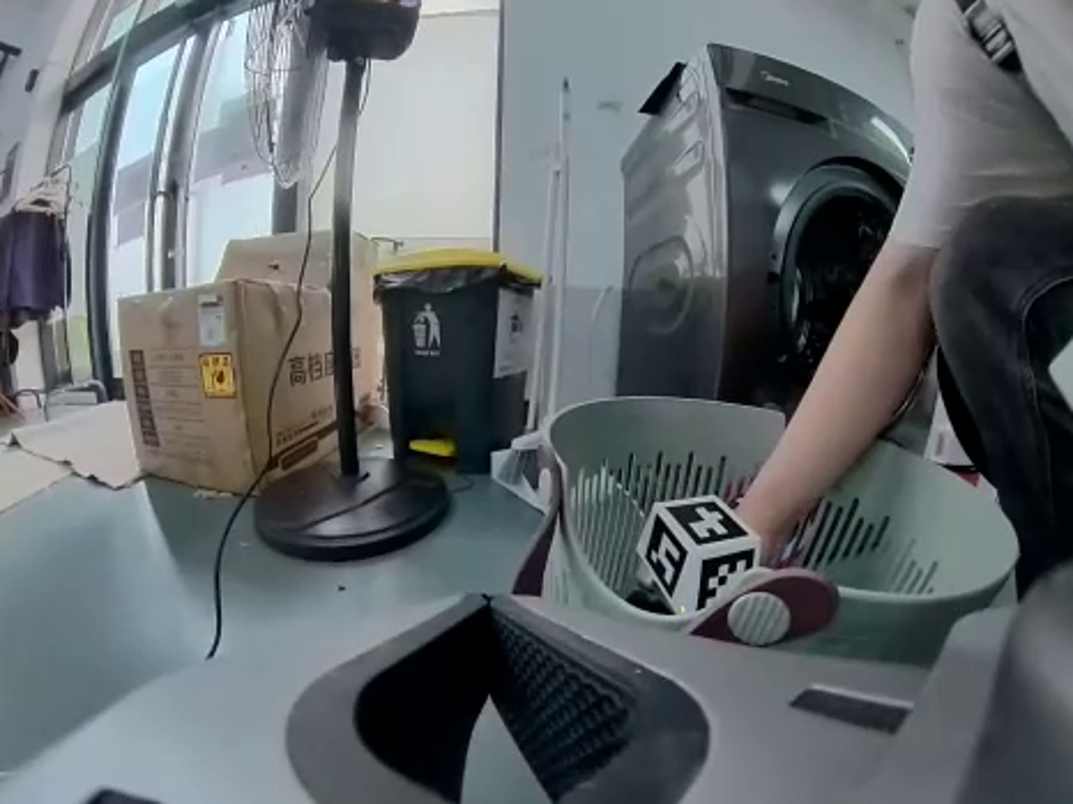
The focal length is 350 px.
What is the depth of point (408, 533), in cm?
59.2
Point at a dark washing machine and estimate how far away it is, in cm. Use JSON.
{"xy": [763, 180], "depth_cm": 34.8}
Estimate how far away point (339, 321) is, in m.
0.611
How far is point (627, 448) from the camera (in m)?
0.358
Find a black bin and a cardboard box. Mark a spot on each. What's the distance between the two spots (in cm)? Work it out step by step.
Black bin: pixel (457, 312), depth: about 78.6 cm
Cardboard box: pixel (201, 351), depth: about 59.9 cm
Offset in the image plane: about 54.0 cm
Depth offset = 78.6 - 59.9 = 18.7 cm
Straight-line distance = sqrt(offset in the image plane^2 + depth offset^2) = sqrt(54.0^2 + 18.7^2) = 57.1 cm
